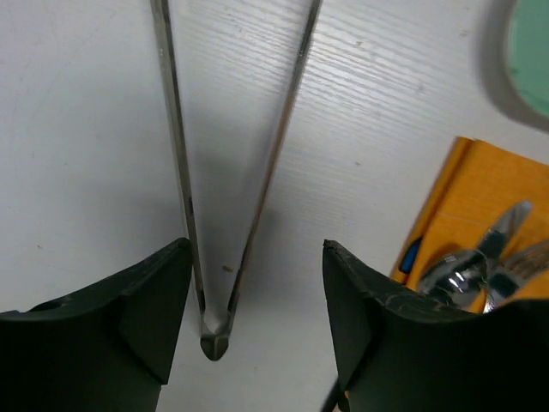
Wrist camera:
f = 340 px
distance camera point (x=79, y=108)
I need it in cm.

18.1

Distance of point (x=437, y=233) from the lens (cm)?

19.9

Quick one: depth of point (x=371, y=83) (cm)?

18.0

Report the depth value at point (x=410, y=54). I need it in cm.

17.6

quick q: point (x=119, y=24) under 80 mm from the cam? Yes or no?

No

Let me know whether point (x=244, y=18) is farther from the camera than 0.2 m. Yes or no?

No

